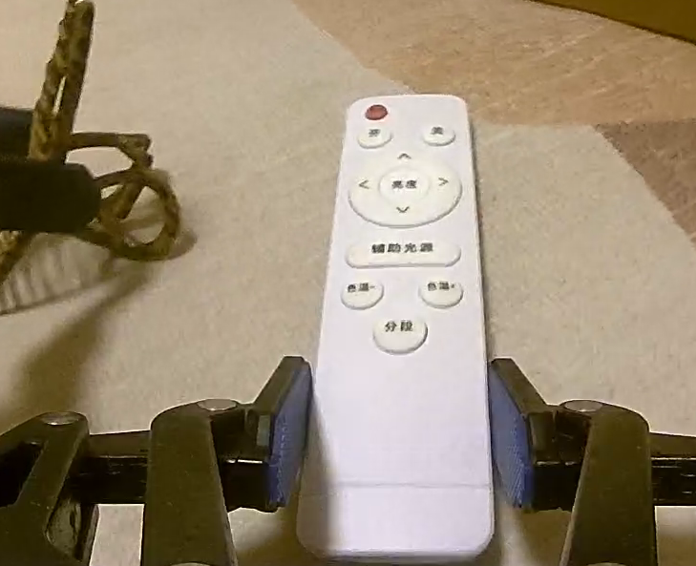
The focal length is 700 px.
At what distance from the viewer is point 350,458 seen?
133 mm

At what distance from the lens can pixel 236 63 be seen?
0.857 ft

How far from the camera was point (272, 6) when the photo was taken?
0.924ft

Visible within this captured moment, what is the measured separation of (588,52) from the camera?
9.38 inches

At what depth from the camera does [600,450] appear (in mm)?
85

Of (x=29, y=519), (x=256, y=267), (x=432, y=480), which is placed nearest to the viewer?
(x=29, y=519)

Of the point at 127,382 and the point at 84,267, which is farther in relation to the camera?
the point at 84,267

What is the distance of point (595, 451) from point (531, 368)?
0.089m

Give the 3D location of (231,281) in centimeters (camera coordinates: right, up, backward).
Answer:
(-3.3, 0.0, -20.2)

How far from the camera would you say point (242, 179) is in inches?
8.86

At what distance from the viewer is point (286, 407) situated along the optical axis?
0.118 m

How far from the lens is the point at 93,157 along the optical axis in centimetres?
23.9

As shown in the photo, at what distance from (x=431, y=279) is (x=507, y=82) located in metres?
0.106

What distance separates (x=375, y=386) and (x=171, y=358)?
69 millimetres

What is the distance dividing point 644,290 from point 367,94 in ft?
0.380

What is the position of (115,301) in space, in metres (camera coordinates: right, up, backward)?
(-0.068, -0.006, -0.203)

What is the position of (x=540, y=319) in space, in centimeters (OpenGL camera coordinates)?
(5.0, -1.0, -18.1)

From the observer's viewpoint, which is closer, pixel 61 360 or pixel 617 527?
pixel 617 527

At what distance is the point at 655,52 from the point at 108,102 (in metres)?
0.207

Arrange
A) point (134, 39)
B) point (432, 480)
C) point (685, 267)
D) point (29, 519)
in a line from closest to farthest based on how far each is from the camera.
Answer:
point (29, 519) < point (432, 480) < point (685, 267) < point (134, 39)

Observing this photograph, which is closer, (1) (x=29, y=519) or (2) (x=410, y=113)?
(1) (x=29, y=519)

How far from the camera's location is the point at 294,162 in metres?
0.225

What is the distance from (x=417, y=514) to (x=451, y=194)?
0.092 metres
